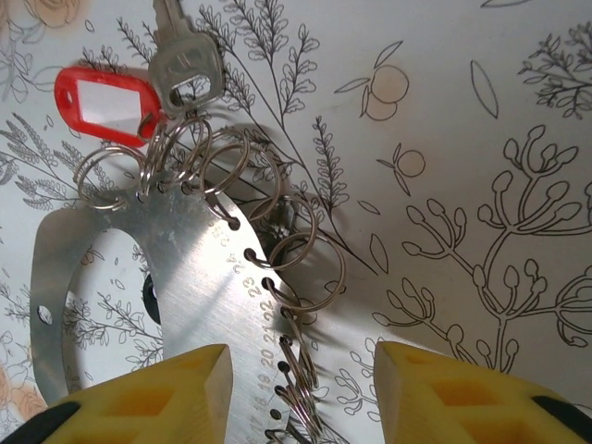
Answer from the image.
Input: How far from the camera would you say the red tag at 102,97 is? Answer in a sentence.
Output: From where the picture was taken, the red tag at 102,97 is about 12.3 cm away.
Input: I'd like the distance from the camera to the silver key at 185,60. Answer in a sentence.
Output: The depth of the silver key at 185,60 is 10.9 cm.
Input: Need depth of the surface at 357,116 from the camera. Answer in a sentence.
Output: The surface at 357,116 is at a depth of 9.4 cm.
